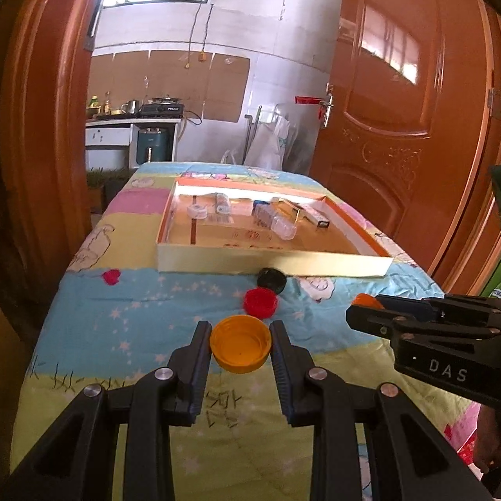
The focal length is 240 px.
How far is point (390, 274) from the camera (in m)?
0.312
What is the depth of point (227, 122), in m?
1.884
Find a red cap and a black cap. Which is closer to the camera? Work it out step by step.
Red cap: pixel (260, 300), depth ≈ 22.0 cm
Black cap: pixel (271, 279), depth ≈ 24.3 cm
Comparison: 22.0 < 24.3
Answer: red cap
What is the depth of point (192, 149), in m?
1.922
